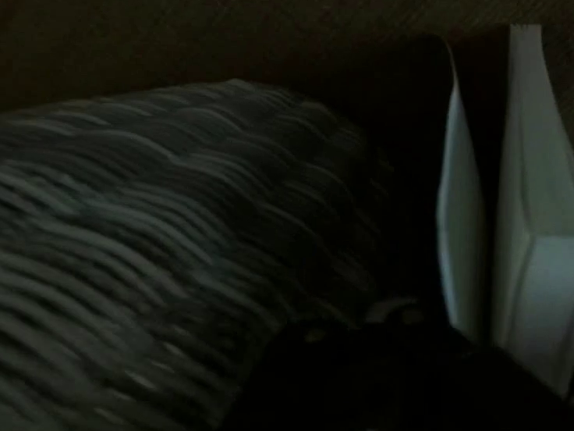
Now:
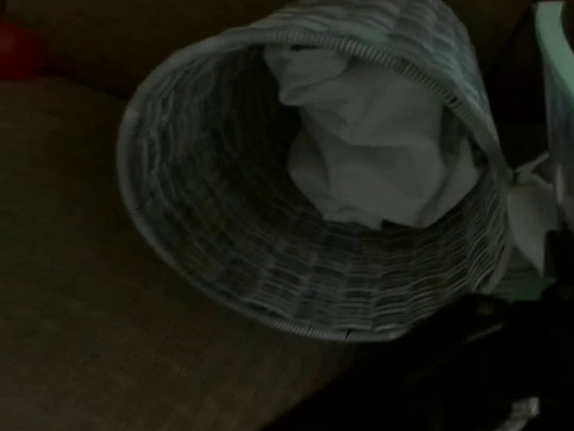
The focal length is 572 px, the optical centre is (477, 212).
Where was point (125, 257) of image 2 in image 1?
out of view
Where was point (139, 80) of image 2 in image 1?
out of view
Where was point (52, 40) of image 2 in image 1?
out of view
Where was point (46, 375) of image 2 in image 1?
out of view
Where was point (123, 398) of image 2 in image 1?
out of view
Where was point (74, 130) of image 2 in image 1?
out of view
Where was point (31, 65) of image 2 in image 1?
out of view
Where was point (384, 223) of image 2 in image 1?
out of view
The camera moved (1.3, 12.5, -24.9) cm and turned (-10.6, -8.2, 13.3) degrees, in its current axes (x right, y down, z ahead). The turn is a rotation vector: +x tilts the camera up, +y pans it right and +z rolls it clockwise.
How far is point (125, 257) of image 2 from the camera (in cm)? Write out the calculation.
Match in image 1: out of view, so can't triangulate
Depth by eye: about 55.3 cm
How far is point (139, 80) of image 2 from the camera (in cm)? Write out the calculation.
Match in image 1: out of view, so can't triangulate
Depth by eye: about 67.3 cm
